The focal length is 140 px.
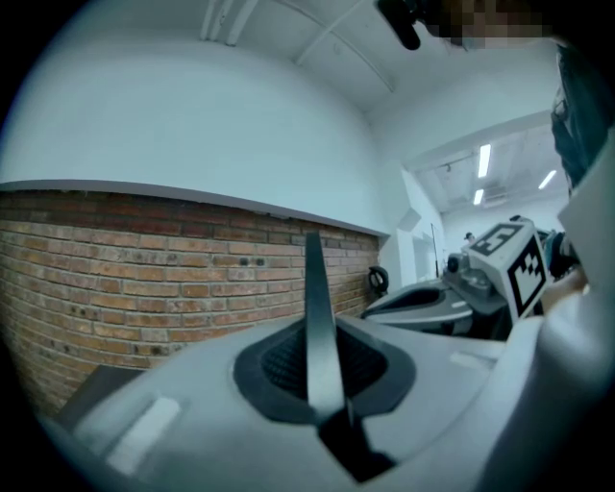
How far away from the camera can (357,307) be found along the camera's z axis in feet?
3.225

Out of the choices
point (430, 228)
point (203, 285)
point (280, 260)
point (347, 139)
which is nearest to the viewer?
point (203, 285)

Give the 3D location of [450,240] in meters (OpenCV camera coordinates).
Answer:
(4.596, -0.122, 3.877)

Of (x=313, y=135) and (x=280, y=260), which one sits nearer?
(x=280, y=260)

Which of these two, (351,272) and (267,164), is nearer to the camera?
(267,164)

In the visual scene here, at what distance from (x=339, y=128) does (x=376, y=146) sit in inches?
25.73

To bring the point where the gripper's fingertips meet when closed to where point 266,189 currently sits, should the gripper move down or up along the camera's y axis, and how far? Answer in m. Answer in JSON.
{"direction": "up", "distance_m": 0.277}

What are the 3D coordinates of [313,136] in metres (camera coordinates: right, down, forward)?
(-0.004, -0.670, 0.787)

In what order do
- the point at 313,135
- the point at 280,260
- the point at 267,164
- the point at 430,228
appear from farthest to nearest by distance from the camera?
the point at 430,228, the point at 313,135, the point at 280,260, the point at 267,164

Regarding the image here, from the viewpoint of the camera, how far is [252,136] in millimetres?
541

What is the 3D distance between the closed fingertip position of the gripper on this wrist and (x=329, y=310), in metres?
0.021

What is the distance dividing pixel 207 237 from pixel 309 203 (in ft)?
1.570

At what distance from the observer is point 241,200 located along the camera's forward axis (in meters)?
0.507

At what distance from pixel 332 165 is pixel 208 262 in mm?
858

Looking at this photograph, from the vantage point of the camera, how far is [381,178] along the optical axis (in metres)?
1.270

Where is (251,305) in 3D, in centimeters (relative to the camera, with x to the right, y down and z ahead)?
(-27.2, 26.3, 57.3)

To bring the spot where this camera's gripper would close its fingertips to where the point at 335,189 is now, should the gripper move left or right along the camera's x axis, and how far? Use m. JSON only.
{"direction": "right", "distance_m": 0.119}

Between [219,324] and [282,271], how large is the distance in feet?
1.191

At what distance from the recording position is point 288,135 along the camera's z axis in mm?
668

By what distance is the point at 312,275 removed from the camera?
4.48 inches

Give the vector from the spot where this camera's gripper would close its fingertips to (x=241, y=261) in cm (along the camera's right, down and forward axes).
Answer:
(-31.8, 2.2, 47.1)

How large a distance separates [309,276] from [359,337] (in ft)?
0.188

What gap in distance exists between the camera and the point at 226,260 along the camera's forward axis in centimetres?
54.3

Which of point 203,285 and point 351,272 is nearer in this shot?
point 203,285

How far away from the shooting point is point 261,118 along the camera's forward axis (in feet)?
1.898

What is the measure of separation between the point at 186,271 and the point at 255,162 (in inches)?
20.16

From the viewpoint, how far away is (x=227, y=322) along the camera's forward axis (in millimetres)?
500
